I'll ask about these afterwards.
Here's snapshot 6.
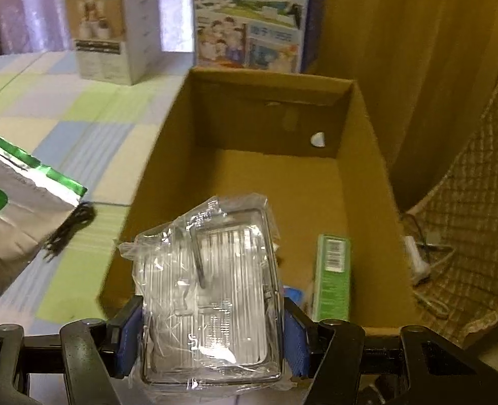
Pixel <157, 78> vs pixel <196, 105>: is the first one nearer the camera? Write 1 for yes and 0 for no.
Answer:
0
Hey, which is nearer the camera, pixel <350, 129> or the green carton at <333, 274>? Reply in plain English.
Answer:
Between pixel <350, 129> and the green carton at <333, 274>, the one closer to the camera is the green carton at <333, 274>.
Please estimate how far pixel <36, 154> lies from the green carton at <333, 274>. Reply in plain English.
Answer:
Pixel <36, 154> and the green carton at <333, 274> are 46.9 cm apart.
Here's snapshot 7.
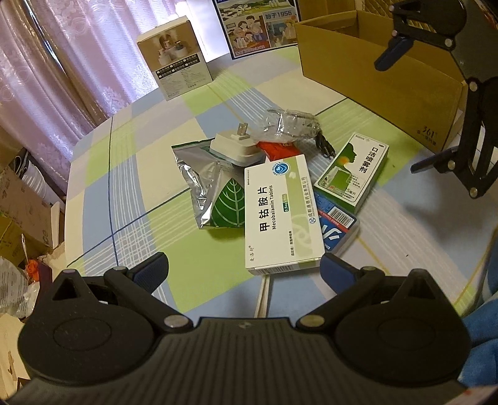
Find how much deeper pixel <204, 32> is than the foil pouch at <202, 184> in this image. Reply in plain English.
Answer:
Compared with the foil pouch at <202, 184>, pixel <204, 32> is farther from the lens by 83.5 cm.
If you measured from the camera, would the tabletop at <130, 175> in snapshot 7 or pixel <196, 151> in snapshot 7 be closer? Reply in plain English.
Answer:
When the tabletop at <130, 175> in snapshot 7 and pixel <196, 151> in snapshot 7 are compared by distance to the camera, the closer is pixel <196, 151> in snapshot 7.
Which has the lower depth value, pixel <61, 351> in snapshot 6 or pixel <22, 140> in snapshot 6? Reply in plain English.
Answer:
Pixel <61, 351> in snapshot 6 and pixel <22, 140> in snapshot 6 differ in depth, and the closer of them is pixel <61, 351> in snapshot 6.
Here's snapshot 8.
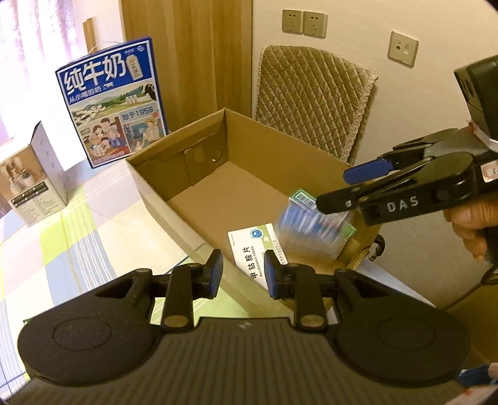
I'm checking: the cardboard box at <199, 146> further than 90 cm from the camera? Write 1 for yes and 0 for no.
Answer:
0
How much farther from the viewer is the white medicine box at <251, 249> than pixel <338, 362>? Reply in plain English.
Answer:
From the viewpoint, the white medicine box at <251, 249> is farther than pixel <338, 362> by approximately 28.7 cm.
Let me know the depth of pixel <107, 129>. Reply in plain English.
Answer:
The distance between the lens and pixel <107, 129> is 46.2 cm.
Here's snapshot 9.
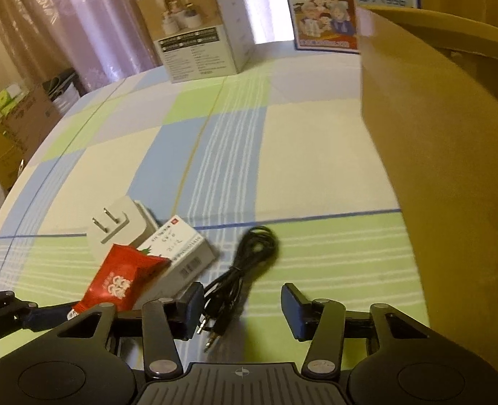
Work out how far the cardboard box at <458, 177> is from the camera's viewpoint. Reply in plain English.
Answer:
The photo places the cardboard box at <458, 177> at a depth of 9.5 cm.
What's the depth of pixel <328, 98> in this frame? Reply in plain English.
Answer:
The depth of pixel <328, 98> is 30.8 cm.
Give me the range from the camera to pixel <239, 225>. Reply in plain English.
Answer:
Pixel <239, 225> lies at roughly 21.5 cm from the camera.
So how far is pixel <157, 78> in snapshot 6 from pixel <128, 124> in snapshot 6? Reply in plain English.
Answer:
distance from pixel <157, 78> in snapshot 6 to pixel <128, 124> in snapshot 6 is roughly 15.5 cm
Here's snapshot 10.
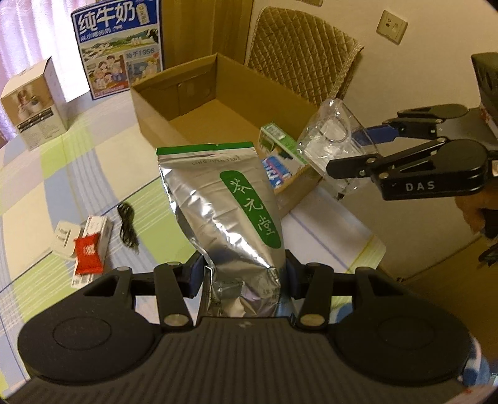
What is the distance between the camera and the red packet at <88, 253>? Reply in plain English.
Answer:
The distance between the lens and the red packet at <88, 253> is 27.1 cm.
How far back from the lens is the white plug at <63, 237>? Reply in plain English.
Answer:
The z-distance from the camera to the white plug at <63, 237> is 28.3 cm.
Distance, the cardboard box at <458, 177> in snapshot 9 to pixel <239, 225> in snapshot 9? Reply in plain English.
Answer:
A straight line from the cardboard box at <458, 177> in snapshot 9 to pixel <239, 225> in snapshot 9 would be 16.2 cm long.
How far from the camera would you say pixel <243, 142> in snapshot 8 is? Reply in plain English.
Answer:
Looking through the camera, pixel <243, 142> in snapshot 8 is about 43.8 cm away.
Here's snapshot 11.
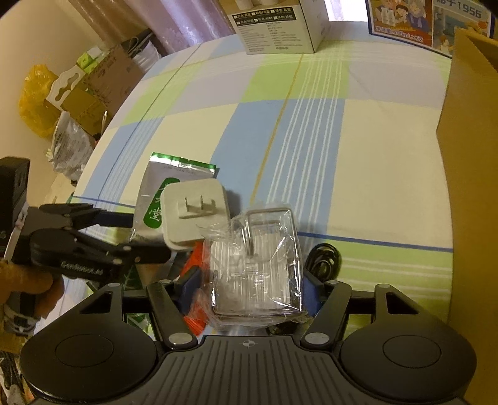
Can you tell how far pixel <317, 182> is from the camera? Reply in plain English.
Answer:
The depth of pixel <317, 182> is 21.0 cm.
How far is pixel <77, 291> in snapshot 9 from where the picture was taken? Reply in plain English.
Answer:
Measured from the camera, pixel <77, 291> in snapshot 9 is 20.5 cm away.
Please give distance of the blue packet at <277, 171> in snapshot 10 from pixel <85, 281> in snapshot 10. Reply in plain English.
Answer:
Measured point to point, the blue packet at <277, 171> in snapshot 10 and pixel <85, 281> in snapshot 10 are 35.8 cm apart.
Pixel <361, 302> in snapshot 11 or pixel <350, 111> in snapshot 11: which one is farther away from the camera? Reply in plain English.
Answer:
As for pixel <361, 302> in snapshot 11 and pixel <350, 111> in snapshot 11, the farther away is pixel <350, 111> in snapshot 11.
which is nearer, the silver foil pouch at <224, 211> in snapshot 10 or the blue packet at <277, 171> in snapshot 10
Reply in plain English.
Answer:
Of the two, the silver foil pouch at <224, 211> in snapshot 10 and the blue packet at <277, 171> in snapshot 10, the one nearest the camera is the silver foil pouch.
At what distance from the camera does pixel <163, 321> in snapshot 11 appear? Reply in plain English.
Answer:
Relative to the camera, pixel <163, 321> in snapshot 11 sits at a depth of 6.4 cm.
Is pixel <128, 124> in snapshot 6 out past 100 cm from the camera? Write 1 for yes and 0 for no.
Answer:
0
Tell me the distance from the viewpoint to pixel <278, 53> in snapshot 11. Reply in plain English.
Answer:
Looking through the camera, pixel <278, 53> in snapshot 11 is about 32.5 cm away.
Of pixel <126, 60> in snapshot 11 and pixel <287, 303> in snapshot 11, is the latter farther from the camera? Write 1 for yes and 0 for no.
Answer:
0
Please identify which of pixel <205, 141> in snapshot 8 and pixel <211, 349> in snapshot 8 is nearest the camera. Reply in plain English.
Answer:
Between pixel <211, 349> in snapshot 8 and pixel <205, 141> in snapshot 8, the nearer to the camera turns out to be pixel <211, 349> in snapshot 8.
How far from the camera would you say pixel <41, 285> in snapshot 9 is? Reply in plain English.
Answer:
From where the picture was taken, pixel <41, 285> in snapshot 9 is about 21.9 cm away.
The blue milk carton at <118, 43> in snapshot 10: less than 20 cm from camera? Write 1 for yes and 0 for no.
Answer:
0
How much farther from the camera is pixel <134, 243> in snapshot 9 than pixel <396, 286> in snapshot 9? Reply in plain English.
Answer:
Depth-wise, pixel <134, 243> in snapshot 9 exceeds pixel <396, 286> in snapshot 9 by 4.2 cm.
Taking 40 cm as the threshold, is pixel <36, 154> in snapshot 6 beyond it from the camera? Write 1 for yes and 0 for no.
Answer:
1
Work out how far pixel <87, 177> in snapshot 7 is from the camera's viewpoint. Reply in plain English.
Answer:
The camera is separated from pixel <87, 177> in snapshot 7 by 44.5 cm.
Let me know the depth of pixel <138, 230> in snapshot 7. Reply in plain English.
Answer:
The range from the camera to pixel <138, 230> in snapshot 7 is 32.3 cm.
